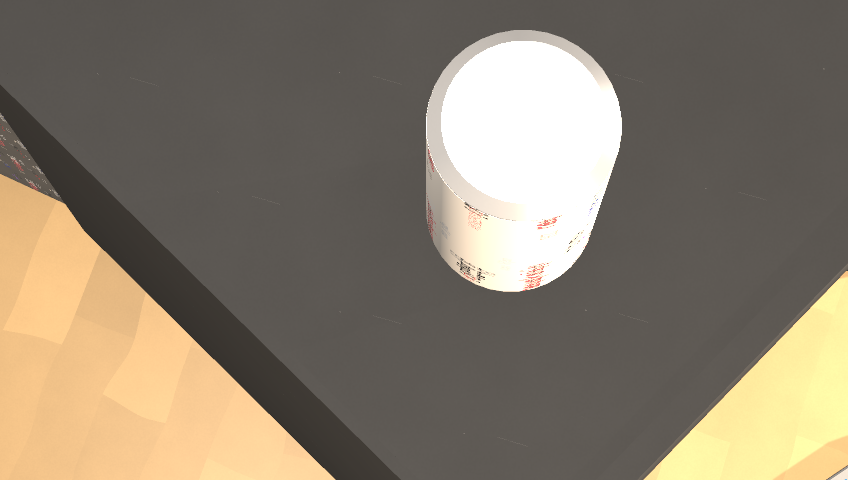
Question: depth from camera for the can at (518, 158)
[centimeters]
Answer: 74.5

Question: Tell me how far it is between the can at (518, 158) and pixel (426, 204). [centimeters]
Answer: 10.9

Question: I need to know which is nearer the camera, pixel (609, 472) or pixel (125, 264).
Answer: pixel (609, 472)

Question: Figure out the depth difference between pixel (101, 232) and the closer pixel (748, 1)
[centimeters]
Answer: 25.8

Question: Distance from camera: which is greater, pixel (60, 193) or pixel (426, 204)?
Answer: pixel (60, 193)

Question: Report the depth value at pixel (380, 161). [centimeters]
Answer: 88.1

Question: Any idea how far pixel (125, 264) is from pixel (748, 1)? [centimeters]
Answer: 40.6

